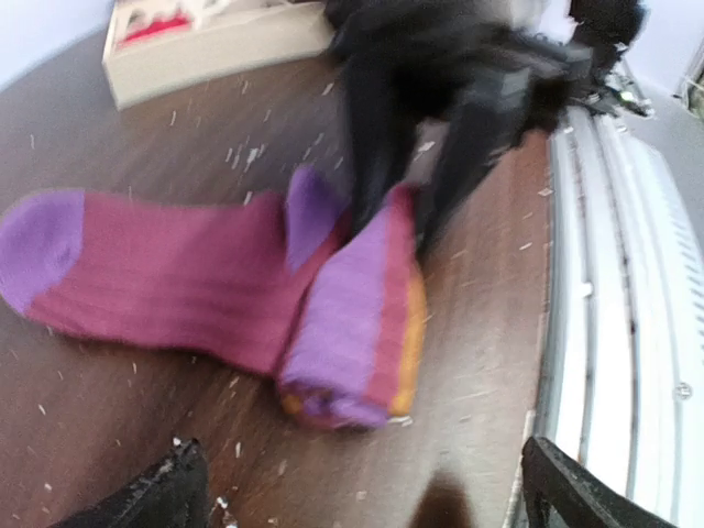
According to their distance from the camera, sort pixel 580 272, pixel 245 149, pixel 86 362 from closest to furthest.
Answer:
pixel 86 362
pixel 580 272
pixel 245 149

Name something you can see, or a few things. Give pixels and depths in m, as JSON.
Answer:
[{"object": "short roll", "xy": [352, 341], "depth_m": 0.108}]

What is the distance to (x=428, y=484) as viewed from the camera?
0.116 metres

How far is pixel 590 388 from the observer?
5.62 inches

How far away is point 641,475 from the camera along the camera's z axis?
0.115 meters

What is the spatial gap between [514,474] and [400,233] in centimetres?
10.2

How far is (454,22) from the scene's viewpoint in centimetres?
10.1

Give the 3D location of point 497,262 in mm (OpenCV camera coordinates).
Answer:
(69, -6, 180)

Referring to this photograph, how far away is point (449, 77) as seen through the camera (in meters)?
0.106

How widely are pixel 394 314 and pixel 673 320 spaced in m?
0.180

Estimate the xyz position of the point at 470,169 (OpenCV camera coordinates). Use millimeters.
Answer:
(35, -34, 115)

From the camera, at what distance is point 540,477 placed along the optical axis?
81mm

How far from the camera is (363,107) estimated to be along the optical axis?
119mm

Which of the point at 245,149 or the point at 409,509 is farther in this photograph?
the point at 245,149

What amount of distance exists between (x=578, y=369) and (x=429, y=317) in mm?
75

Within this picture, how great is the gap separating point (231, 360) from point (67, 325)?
84 millimetres

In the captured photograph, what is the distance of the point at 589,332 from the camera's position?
0.532 feet

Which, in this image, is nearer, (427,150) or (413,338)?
(413,338)
